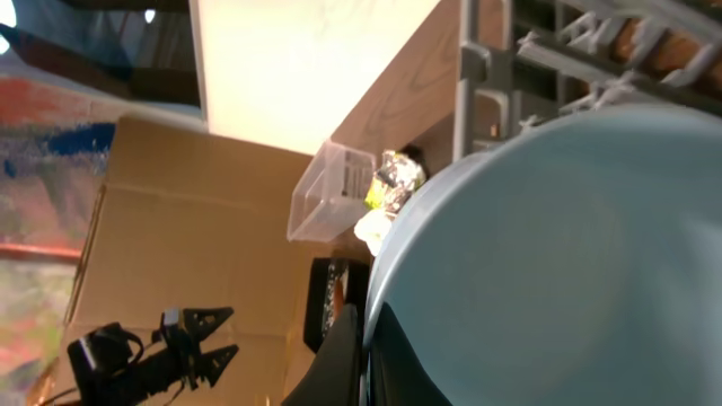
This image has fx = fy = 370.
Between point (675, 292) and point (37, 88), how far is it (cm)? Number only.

145.4

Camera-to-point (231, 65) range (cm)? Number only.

77.9

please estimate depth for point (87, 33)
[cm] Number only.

82.4

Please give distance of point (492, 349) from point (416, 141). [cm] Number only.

41.1

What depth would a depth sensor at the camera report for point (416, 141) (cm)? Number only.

52.5

